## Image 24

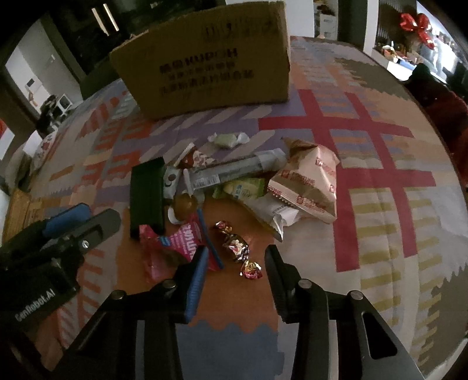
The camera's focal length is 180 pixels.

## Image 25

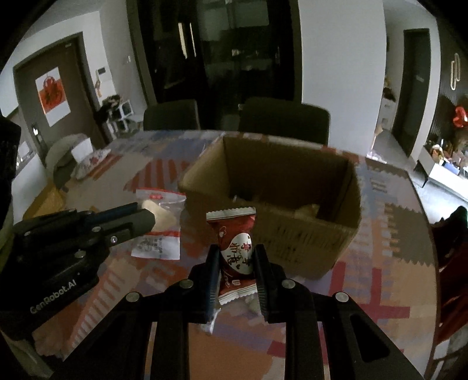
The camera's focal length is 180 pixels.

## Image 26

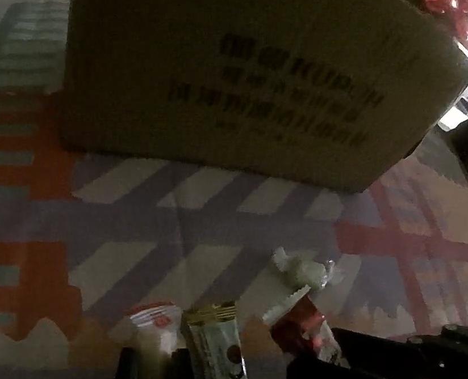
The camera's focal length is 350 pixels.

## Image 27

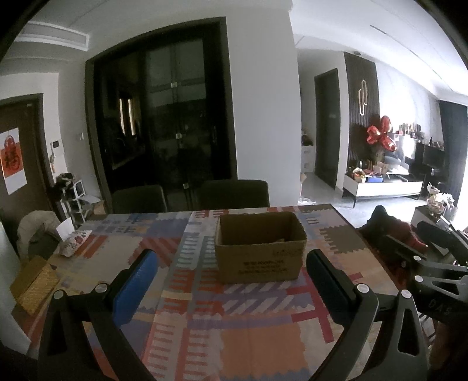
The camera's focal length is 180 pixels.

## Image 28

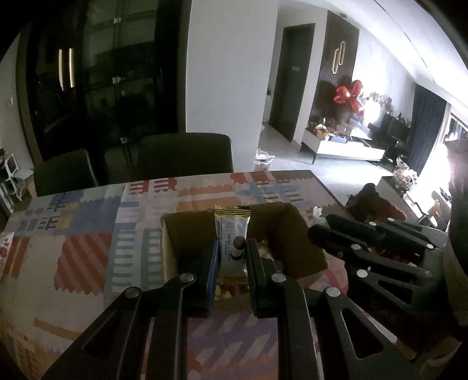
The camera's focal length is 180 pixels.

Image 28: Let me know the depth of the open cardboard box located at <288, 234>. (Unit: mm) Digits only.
341
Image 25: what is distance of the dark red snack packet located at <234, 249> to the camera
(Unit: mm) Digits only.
107
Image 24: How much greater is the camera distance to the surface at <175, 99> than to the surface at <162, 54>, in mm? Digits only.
72
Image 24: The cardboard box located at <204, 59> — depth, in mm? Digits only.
165
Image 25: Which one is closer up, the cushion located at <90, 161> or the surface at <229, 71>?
cushion located at <90, 161>
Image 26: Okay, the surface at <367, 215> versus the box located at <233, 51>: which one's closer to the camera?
box located at <233, 51>
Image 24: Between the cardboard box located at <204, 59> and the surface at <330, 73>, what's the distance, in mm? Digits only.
255
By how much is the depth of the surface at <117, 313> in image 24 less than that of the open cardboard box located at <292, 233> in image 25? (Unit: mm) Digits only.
143
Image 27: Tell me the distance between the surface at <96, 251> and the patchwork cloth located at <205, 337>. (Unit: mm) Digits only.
619
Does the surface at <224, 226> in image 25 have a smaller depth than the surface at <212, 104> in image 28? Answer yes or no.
Yes.
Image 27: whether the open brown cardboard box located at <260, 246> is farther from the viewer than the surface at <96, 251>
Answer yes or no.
No.
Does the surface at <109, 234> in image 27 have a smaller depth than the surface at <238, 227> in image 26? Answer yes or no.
No.
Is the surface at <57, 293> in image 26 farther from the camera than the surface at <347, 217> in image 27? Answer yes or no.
No.
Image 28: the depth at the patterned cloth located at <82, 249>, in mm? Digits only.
344
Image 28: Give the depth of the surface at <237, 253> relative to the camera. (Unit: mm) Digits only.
117
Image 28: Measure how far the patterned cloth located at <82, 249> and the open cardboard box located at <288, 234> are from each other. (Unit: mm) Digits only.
518
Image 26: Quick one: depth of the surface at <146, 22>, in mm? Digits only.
136
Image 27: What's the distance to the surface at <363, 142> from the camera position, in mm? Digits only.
2113
